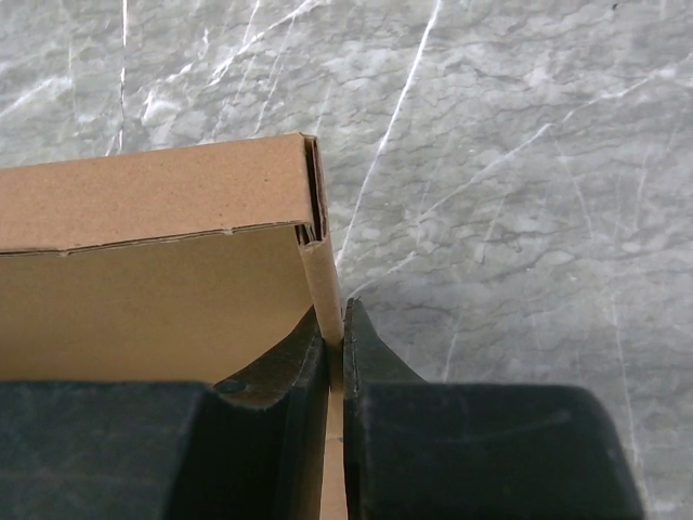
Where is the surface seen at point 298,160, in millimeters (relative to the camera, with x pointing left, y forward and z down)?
(12, 93, -21)

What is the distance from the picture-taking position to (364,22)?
0.833 feet

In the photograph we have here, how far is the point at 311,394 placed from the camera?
0.078 meters

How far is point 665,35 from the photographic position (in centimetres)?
23.9

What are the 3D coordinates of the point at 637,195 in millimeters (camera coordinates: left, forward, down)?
(-156, 232, -34)

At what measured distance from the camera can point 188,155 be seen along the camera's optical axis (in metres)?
0.096

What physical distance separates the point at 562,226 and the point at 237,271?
0.598 ft

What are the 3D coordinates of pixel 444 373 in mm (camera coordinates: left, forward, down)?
(-49, 232, 63)

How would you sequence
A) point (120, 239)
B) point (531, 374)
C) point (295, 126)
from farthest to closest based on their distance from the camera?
1. point (295, 126)
2. point (531, 374)
3. point (120, 239)

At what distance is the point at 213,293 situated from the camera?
14.3cm

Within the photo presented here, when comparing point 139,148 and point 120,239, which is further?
point 139,148

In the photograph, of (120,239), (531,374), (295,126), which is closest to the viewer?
(120,239)

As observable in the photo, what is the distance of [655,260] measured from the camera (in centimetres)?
22.8

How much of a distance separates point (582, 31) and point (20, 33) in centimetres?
34.8

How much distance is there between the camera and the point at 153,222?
0.089 metres

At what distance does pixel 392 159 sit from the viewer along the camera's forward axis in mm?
245

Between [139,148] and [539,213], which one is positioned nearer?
[539,213]

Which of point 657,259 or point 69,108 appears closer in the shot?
point 657,259

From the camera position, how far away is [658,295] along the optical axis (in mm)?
227

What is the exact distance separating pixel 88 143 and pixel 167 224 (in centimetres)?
22.3

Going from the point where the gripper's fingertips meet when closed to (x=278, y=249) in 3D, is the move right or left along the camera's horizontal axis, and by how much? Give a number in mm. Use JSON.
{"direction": "left", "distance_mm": 18}

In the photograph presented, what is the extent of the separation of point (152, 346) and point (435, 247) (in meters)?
0.150

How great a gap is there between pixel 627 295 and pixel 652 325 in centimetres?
2.0

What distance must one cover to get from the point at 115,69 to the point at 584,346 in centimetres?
32.1

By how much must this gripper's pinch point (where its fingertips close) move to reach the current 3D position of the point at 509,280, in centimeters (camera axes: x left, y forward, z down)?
(-9.0, 8.4, -0.6)

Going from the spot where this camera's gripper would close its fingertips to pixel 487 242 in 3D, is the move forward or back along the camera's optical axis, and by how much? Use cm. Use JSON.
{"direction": "forward", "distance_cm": 8.7}

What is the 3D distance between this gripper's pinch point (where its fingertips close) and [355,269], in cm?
9.3
